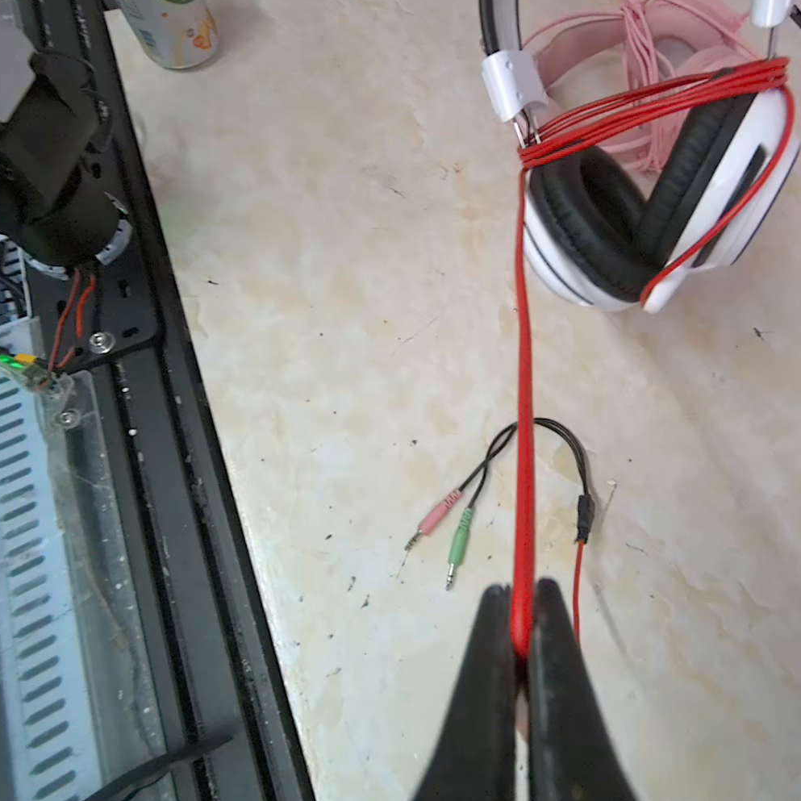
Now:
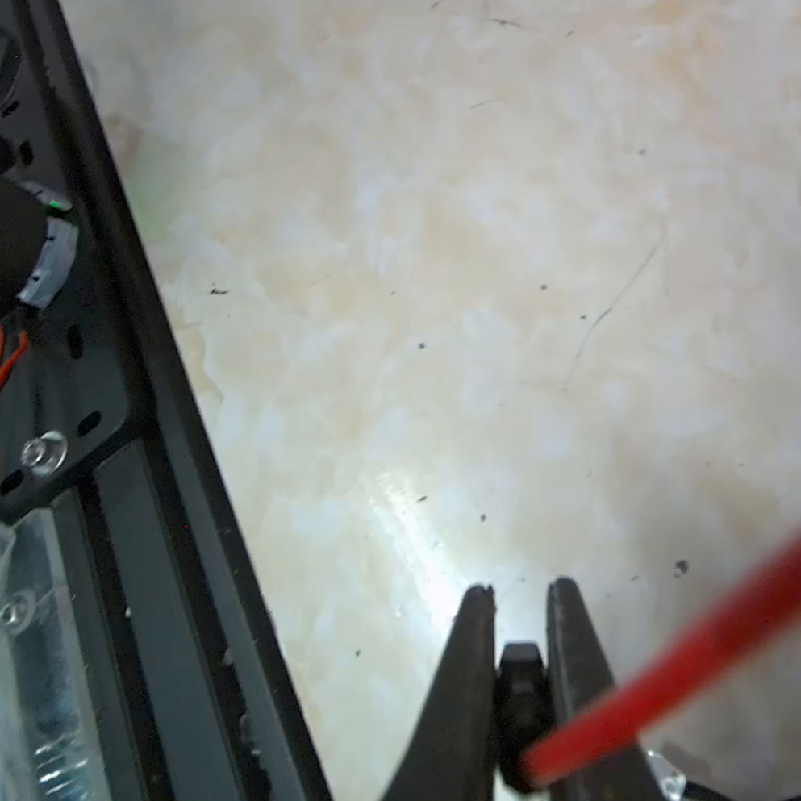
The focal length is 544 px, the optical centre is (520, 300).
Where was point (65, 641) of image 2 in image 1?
[98, 437]
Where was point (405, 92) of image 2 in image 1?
[338, 209]
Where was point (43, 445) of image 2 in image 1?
[101, 337]
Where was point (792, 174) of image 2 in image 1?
[499, 301]
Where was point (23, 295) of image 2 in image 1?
[99, 256]
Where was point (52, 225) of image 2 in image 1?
[121, 222]
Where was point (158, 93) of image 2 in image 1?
[187, 160]
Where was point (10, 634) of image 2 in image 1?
[64, 428]
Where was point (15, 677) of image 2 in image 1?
[65, 449]
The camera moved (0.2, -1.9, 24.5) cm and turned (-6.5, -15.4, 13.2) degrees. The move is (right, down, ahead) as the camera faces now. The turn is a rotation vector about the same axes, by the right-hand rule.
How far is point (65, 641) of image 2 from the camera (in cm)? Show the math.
In image 1: (98, 437)
Lens distortion: small, but non-square pixels can throw off triangulation
Depth by eye ≈ 18.6 cm
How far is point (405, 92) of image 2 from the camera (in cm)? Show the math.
In image 1: (338, 209)
Lens distortion: small, but non-square pixels can throw off triangulation
Depth by eye ≈ 23.5 cm
